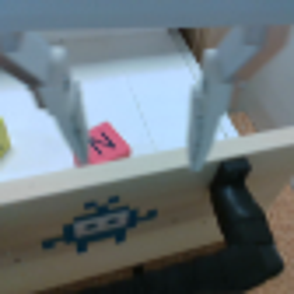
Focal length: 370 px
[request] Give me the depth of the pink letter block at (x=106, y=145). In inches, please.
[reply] around 11.5 in
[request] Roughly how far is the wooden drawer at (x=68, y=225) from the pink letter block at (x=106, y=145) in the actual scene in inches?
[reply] around 2.7 in
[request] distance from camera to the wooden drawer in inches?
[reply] around 10.4 in
